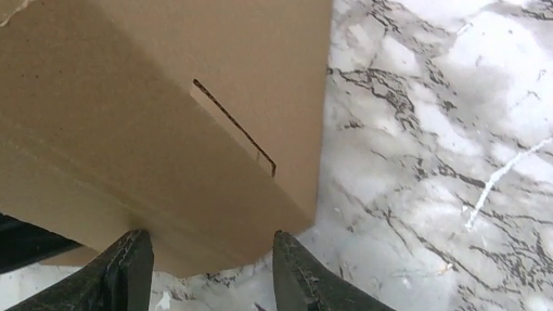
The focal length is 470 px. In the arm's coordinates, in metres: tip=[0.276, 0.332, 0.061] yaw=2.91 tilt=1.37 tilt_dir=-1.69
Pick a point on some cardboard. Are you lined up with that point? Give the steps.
Cardboard: pixel (120, 116)
Going straight down, the gripper lands at: (270, 277)
Gap right in the picture ≈ 0.006 m (measured parallel to the ground, though from here the point appears left of the landing spot)
Gap up in the picture ≈ 0.014 m
Picture right, in the arm's axes = (cos(yaw), sin(yaw)) = (cos(2.91), sin(2.91)) = (-0.973, 0.230)
Picture up, in the arm's axes = (-sin(yaw), cos(yaw)) = (-0.230, -0.973)
Move = gap right × picture right + gap up × picture up = 0.006 × (-0.973, 0.230) + 0.014 × (-0.230, -0.973) = (-0.009, -0.012) m
Goal = tip + move = (0.276, 0.332) + (-0.009, -0.012) = (0.267, 0.320) m
Distance to move = √((-0.009)² + (-0.012)²) = 0.015 m
Lined up (within 0.02 m)? 0.015 < 0.02, so yes
